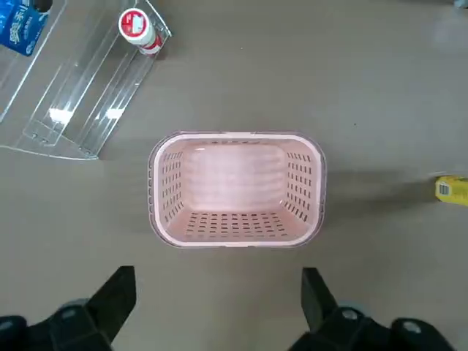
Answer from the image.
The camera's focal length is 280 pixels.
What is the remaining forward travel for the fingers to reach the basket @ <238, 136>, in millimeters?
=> Something like 332 millimeters.
